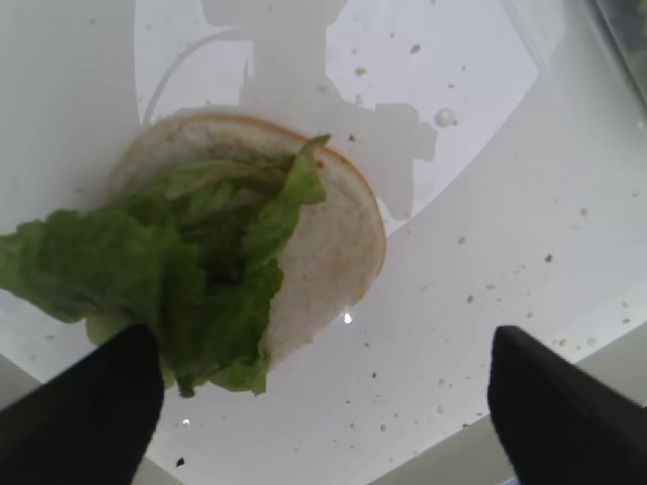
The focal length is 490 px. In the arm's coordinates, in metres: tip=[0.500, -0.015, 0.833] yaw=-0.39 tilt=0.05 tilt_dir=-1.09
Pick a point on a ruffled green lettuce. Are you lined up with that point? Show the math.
Ruffled green lettuce: pixel (172, 273)
Spot straight below the gripper: (319, 275)
Offset right in the picture ≈ -0.035 m
Offset up in the picture ≈ 0.024 m
Picture right, in the arm's axes = (cos(yaw), sin(yaw)) = (cos(-0.39), sin(-0.39)) = (0.925, -0.380)
Picture up, in the arm's axes = (-sin(yaw), cos(yaw)) = (0.380, 0.925)
Move = offset right × picture right + offset up × picture up = -0.035 × (0.925, -0.380) + 0.024 × (0.380, 0.925) = (-0.023, 0.036) m
Goal = tip + move = (0.500, -0.015) + (-0.023, 0.036) = (0.477, 0.021) m
Distance to move = √((-0.023)² + 0.036²) = 0.043 m
Lined up (within 0.02 m)? 0.043 ≥ 0.02, so no
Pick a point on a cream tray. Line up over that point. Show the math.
Cream tray: pixel (485, 202)
Spot straight below the gripper: (319, 275)
Offset right in the picture ≈ 0.056 m
Offset up in the picture ≈ 0.020 m
Picture right, in the arm's axes = (cos(yaw), sin(yaw)) = (cos(-0.39), sin(-0.39)) = (0.925, -0.380)
Picture up, in the arm's axes = (-sin(yaw), cos(yaw)) = (0.380, 0.925)
Move = offset right × picture right + offset up × picture up = 0.056 × (0.925, -0.380) + 0.020 × (0.380, 0.925) = (0.059, -0.003) m
Goal = tip + move = (0.500, -0.015) + (0.059, -0.003) = (0.559, -0.018) m
Distance to move = √(0.059² + (-0.003)²) = 0.059 m
Lined up already (within 0.02 m)? 0.059 ≥ 0.02, so no
